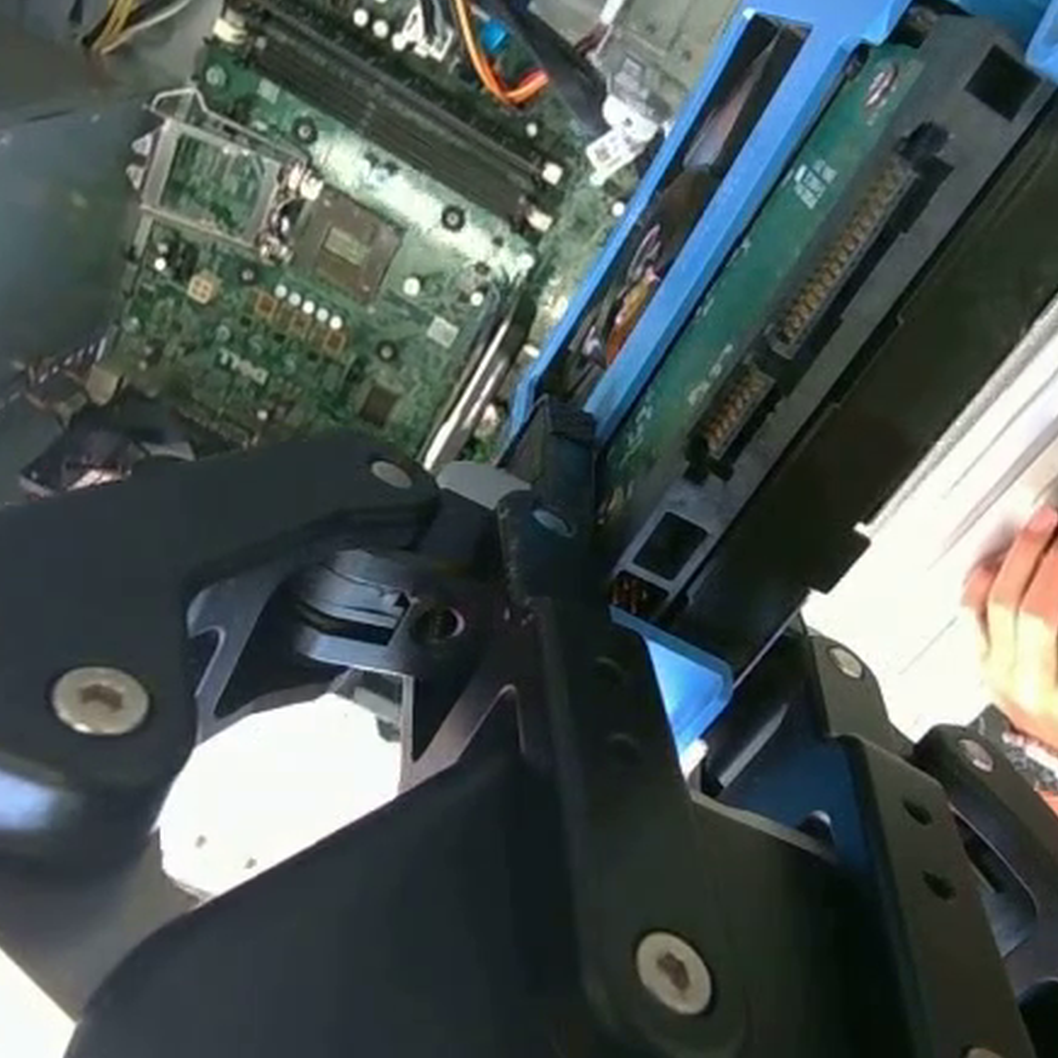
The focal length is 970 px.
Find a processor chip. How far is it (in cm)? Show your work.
Position in the image: (353, 243)
Endpoints: (308, 224), (387, 266)
Apparent size = sqrt((387 - 308)**2 + (266 - 224)**2) = 89 px
Real size ~ 4.1 cm
Distance from the camera = focal length * real size / apparent size = 970 * 4.1 / 89 = 44.7 cm
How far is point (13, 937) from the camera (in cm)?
6.1
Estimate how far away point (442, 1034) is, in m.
0.063
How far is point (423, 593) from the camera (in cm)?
11.5
